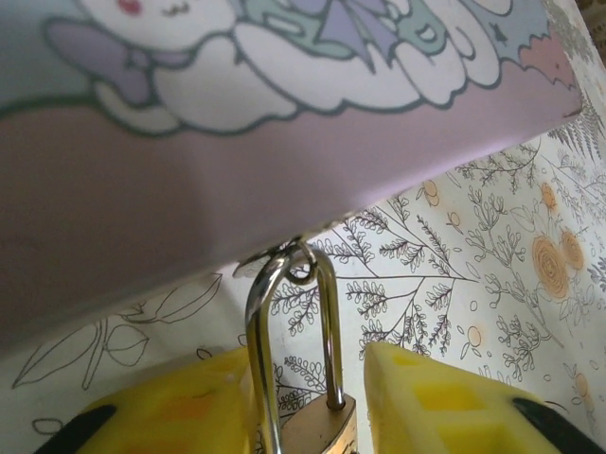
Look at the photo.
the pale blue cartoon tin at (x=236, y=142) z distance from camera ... 3.2 cm.
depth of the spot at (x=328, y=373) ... 9.1 cm.
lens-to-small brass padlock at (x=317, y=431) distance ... 8.9 cm.
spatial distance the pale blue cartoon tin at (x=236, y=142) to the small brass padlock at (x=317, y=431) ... 8.1 cm.
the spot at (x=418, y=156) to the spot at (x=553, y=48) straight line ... 7.6 cm.
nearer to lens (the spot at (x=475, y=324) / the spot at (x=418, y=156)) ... The spot at (x=418, y=156).
